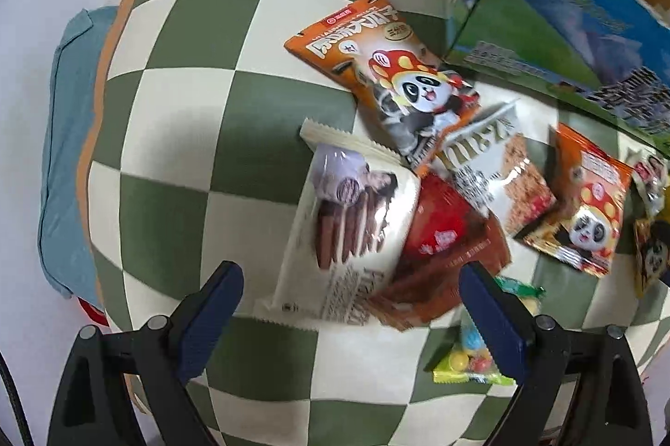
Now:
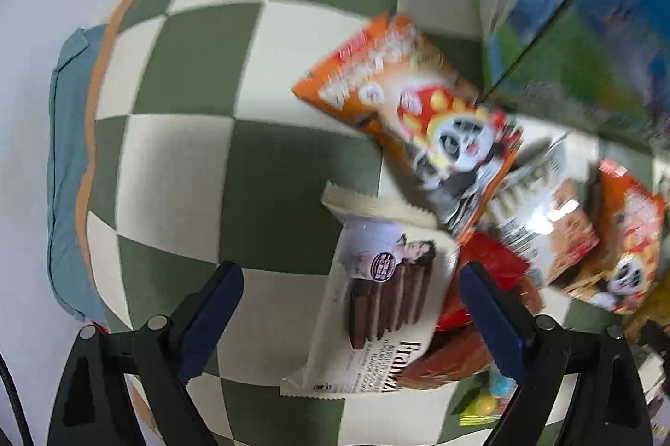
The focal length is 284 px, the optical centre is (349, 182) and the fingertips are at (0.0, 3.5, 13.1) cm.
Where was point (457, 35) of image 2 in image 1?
[426, 14]
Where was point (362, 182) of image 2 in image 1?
[337, 124]
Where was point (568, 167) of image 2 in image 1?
[522, 125]
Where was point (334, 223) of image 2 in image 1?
[308, 152]
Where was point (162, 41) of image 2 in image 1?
[176, 11]
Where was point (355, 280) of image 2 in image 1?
[322, 200]
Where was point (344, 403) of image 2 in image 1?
[317, 337]
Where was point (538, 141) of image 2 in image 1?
[495, 104]
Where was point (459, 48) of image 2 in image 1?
[427, 26]
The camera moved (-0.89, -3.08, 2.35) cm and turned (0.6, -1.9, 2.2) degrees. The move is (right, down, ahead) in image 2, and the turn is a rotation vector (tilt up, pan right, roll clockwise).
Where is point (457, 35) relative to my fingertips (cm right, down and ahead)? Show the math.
In image 1: (426, 14)
Lens distortion: too large to triangulate
Depth by eye ≈ 13.8 cm
Right of the camera ≈ 6.2 cm
Down from the camera ≈ -8.5 cm
From the fingertips = (right, down, depth) − fingertips = (6.2, -8.5, 13.8) − (0.0, 3.5, 13.1) = (6.2, -12.0, 0.7) cm
Is that point where the fingertips would close? no
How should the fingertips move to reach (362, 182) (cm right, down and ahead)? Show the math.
In image 1: (337, 124)
Lens distortion: small
With the camera's turn undone = (337, 124) rotated by (-0.6, 1.9, -2.2) degrees = (344, 127)
Parallax in y = 127 − 182 = -55 px
Pixels from centre = 127 − 182 = -55 px
Depth = (focal length × move down − pixels from centre × move ahead) ÷ parallax = (284 × (-3.08) − (-55) × 2.35) ÷ (-55) = (-874.72 − (-129.25)) ÷ (-55) = -745.47 ÷ (-55) = 13.6 cm
Right of the camera = (x − centre x) × depth ÷ focal length = (362 − 349) × 13.6 ÷ 284 = 0.6 cm
Down from the camera = (y − centre y) × depth ÷ focal length = (182 − 182) × 13.6 ÷ 284 = 0.0 cm
From the fingertips = (right, down, depth) − fingertips = (0.6, 0.0, 13.6) − (0.0, 3.5, 13.1) = (0.6, -3.5, 0.5) cm
Is that point where the fingertips would close? no
